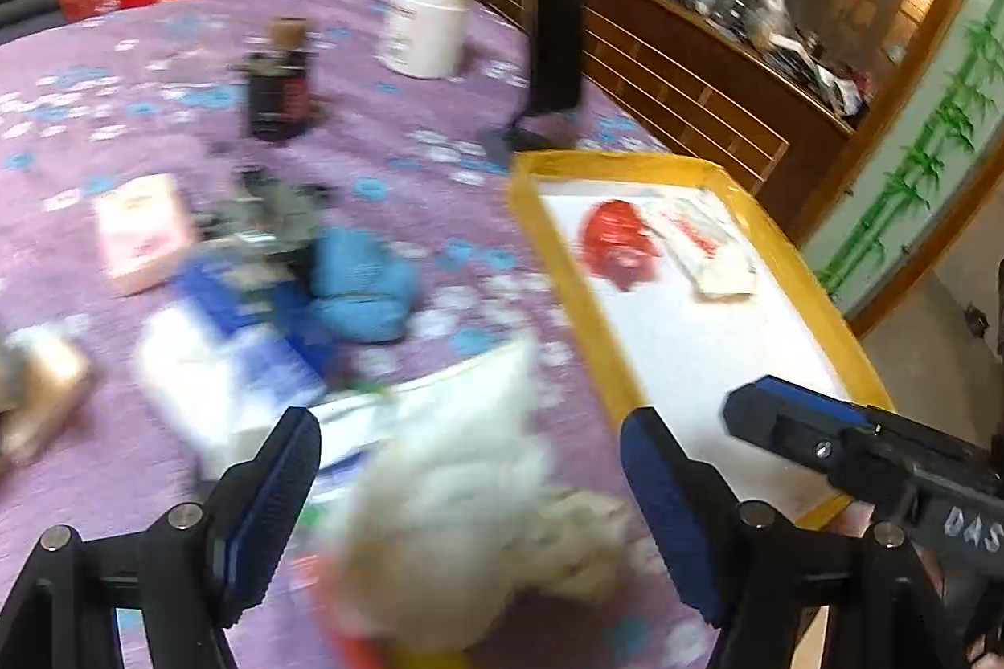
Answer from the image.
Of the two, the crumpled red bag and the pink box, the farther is the crumpled red bag.
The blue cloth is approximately 5.8cm in width.
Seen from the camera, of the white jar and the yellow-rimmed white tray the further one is the white jar.
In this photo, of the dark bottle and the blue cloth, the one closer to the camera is the blue cloth.
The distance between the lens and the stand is 35.3cm.
